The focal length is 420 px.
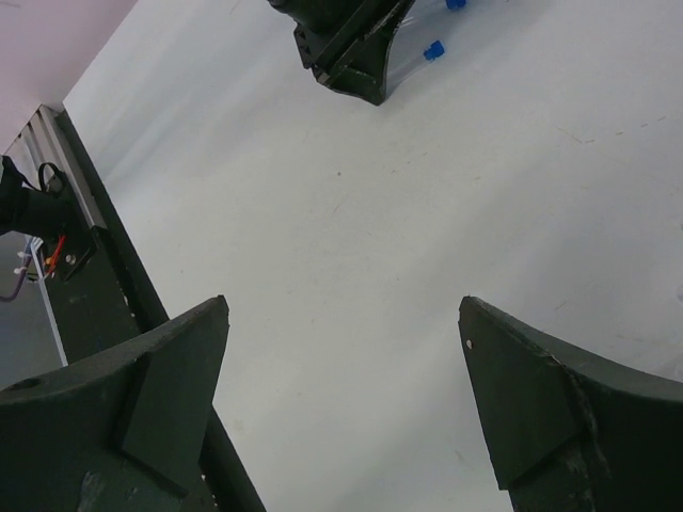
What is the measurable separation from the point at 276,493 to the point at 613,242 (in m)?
0.327

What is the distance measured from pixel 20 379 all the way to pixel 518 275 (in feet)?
2.126

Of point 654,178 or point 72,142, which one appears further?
point 72,142

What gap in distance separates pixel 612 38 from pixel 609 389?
357mm

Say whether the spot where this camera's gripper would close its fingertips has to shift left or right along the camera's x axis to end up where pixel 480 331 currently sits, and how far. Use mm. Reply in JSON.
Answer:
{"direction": "right", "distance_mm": 42}

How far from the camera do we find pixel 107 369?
0.084 m

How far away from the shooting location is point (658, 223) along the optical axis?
273 millimetres

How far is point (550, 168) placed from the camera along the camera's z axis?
12.46 inches

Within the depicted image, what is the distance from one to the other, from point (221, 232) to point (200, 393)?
0.366 m

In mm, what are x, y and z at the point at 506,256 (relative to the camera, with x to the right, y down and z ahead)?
(121, -2, 314)

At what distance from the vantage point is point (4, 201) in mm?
515

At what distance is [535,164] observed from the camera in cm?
32.3

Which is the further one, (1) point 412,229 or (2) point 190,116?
(2) point 190,116

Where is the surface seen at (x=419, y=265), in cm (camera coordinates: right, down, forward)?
(6.1, 0.5, 34.5)

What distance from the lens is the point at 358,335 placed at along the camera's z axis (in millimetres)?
354

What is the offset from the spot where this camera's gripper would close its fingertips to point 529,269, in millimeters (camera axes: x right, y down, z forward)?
(135, -9, 154)

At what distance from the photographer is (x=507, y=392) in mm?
106

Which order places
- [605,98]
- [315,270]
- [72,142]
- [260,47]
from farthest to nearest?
[72,142]
[260,47]
[315,270]
[605,98]

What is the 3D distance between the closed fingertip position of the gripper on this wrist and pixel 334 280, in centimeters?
23.1

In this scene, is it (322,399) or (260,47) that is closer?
(322,399)

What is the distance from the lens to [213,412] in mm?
405

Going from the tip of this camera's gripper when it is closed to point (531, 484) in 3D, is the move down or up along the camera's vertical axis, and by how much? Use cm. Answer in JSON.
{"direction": "down", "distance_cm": 3.4}

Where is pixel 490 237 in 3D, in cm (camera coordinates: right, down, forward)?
(11.2, -1.7, 32.4)

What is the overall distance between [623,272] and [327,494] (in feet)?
0.898

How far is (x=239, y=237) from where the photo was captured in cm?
45.1

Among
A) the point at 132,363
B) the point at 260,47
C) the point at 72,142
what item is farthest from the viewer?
the point at 72,142

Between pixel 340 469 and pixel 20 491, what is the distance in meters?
0.305
